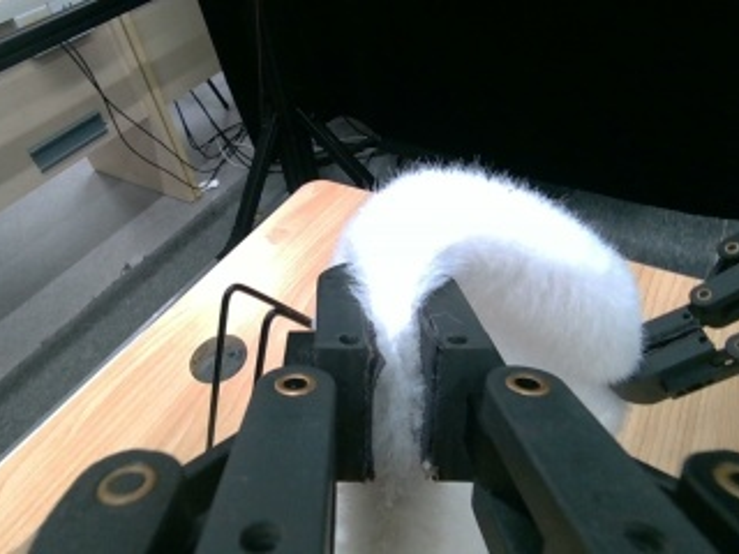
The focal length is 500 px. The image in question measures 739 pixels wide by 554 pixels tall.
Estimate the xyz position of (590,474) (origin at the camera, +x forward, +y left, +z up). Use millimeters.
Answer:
(56, -24, -21)

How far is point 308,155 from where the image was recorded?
1.528m

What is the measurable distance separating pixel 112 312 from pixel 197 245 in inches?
12.38

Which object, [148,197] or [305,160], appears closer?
[305,160]

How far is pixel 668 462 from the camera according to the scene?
1.053ft

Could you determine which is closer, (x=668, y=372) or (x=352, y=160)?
(x=668, y=372)

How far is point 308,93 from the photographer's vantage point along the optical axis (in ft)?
5.088

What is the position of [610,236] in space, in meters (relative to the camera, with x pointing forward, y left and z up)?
(1.331, -0.614, 0.104)

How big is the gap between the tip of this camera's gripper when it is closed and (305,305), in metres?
0.334

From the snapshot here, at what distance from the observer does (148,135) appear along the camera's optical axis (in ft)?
4.622

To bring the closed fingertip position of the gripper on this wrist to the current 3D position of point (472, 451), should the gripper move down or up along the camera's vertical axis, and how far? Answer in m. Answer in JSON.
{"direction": "down", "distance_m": 0.020}

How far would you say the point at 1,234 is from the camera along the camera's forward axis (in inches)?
63.96

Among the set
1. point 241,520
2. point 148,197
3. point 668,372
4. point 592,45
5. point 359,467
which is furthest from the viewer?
point 148,197

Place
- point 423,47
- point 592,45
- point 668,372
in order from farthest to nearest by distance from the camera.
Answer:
point 423,47
point 592,45
point 668,372

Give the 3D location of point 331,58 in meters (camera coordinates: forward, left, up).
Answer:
(1.512, 0.118, 0.662)

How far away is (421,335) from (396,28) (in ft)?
4.628

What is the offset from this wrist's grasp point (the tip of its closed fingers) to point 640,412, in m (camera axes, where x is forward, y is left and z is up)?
(0.232, -0.179, -0.082)

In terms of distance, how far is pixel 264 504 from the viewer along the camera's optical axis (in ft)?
0.164

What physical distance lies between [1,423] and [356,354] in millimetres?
1371

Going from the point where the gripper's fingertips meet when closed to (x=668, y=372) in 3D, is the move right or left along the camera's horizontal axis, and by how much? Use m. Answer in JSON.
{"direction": "right", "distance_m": 0.110}

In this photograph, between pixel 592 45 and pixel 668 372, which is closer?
pixel 668 372

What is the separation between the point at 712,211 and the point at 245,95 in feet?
4.083

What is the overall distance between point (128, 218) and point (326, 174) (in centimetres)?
68.4

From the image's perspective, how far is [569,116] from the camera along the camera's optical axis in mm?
1265

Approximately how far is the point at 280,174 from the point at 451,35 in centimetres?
74.3

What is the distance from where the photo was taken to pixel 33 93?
1140 millimetres

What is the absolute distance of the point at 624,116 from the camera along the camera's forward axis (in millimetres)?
1201
